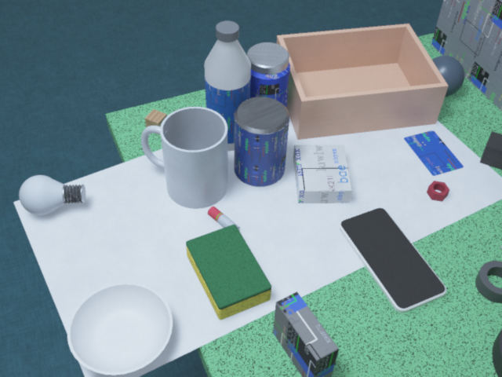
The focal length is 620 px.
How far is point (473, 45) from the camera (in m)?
1.02
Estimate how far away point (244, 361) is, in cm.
70.4
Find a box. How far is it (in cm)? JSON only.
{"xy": [303, 338], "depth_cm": 64.9}
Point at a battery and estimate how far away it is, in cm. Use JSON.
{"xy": [220, 217], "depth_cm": 82.7}
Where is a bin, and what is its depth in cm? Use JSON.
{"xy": [359, 71], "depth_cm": 106.5}
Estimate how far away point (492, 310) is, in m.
0.76
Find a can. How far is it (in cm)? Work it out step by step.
Pixel: (260, 140)
Edges: (261, 96), (261, 186)
Size in the image = 186 - 96 = 90 px
Actual size ≈ 12.5 cm
Distance = focal length × actual size / size in the image = 620 × 12.5 / 90 = 86.1 cm
